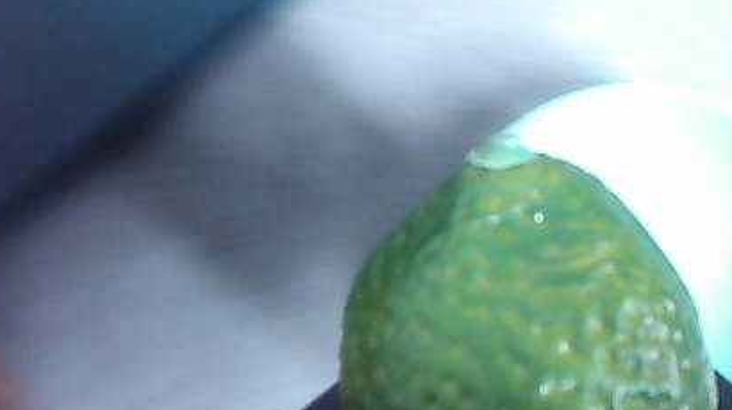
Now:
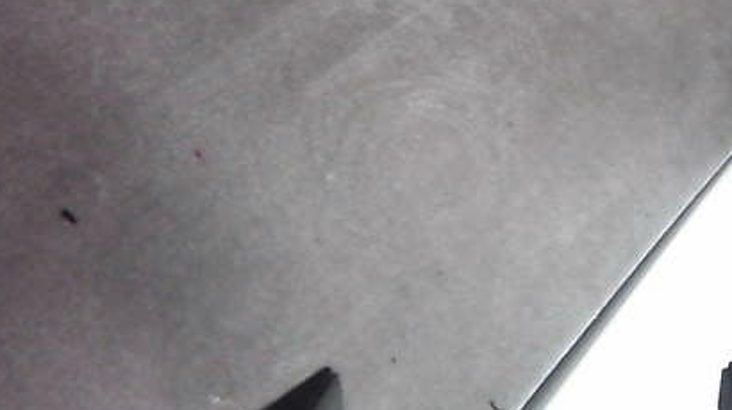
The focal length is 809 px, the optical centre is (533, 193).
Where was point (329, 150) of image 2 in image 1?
hidden
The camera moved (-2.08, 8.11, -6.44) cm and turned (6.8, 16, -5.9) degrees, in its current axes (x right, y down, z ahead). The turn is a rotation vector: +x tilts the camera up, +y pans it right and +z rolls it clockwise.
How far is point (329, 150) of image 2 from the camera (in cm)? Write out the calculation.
In image 1: hidden, so can't triangulate
Depth by eye ≈ 30.0 cm
